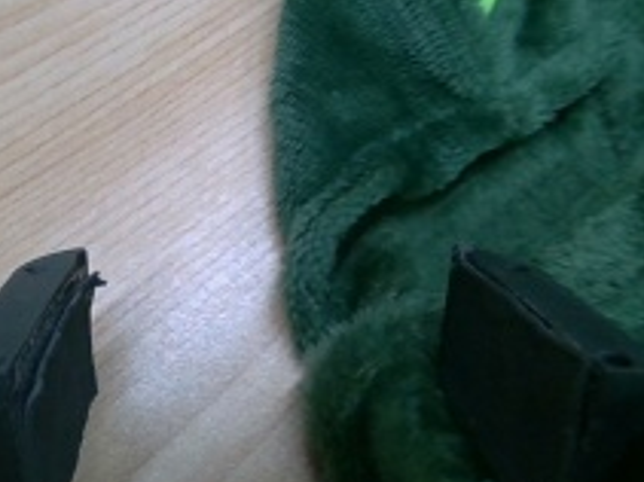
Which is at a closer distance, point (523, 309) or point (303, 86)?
point (523, 309)

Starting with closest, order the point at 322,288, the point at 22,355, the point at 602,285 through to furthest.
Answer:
1. the point at 22,355
2. the point at 602,285
3. the point at 322,288

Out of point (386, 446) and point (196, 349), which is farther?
point (196, 349)

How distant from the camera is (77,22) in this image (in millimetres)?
135

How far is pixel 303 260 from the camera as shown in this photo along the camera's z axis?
0.121 m

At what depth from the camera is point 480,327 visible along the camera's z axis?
8.9 centimetres

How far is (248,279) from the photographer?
123 millimetres

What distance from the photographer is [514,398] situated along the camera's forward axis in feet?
0.270

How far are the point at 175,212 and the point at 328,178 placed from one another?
2.9cm

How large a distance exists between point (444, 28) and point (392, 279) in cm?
5.2

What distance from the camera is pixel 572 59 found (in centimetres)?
13.4

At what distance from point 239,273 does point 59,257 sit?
40mm

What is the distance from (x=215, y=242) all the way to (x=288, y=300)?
0.058 ft

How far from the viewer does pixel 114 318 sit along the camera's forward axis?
0.377ft

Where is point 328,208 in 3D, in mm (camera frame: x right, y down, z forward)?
(1, -6, 123)

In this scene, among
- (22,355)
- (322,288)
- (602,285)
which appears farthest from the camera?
(322,288)

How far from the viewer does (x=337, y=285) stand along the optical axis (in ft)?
0.401

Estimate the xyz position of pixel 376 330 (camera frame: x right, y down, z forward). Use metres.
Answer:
(0.007, 0.013, 0.095)

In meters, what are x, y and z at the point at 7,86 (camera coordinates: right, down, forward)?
(-0.064, -0.032, 0.126)

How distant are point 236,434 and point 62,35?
0.293 feet

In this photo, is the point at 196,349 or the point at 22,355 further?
the point at 196,349

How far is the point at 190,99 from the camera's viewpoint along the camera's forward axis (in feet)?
0.439

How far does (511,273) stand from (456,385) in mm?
17
